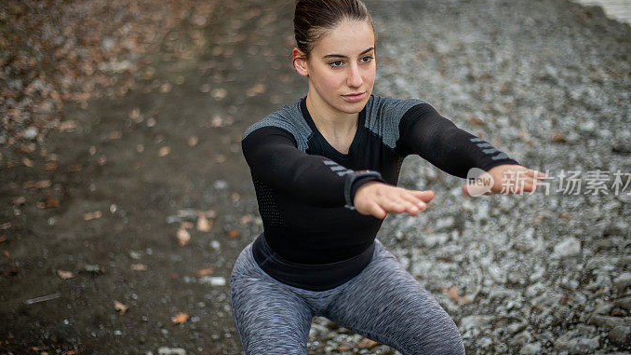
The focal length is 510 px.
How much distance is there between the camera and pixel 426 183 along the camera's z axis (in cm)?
715

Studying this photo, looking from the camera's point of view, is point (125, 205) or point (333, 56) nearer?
point (333, 56)

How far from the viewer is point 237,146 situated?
8.32m

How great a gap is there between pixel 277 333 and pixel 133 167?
588cm

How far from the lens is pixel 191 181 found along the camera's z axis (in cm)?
760

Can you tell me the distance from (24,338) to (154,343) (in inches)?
48.9

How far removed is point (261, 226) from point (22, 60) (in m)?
6.46

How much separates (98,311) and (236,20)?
976 centimetres

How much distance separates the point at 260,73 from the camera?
10481 mm

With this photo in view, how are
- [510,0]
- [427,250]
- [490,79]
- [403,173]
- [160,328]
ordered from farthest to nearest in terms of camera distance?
[510,0], [490,79], [403,173], [427,250], [160,328]

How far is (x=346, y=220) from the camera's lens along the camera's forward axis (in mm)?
2923

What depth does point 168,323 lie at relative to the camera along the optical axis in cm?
519

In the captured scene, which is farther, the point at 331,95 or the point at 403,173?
the point at 403,173

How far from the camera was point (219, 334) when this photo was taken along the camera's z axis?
200 inches

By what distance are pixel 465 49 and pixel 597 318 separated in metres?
6.99

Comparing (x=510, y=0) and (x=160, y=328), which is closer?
(x=160, y=328)

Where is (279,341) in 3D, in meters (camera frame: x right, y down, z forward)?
(-0.20, 0.89, 2.74)

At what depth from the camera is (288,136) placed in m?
2.84

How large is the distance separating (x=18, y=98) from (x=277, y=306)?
8222mm

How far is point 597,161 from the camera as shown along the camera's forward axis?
284 inches

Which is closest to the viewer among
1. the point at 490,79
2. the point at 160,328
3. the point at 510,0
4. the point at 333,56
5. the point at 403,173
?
the point at 333,56

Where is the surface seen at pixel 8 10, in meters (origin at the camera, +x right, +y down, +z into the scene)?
(-6.31, -3.43, 10.28)

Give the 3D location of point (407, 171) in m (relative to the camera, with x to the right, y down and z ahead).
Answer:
(1.32, -0.08, 7.36)
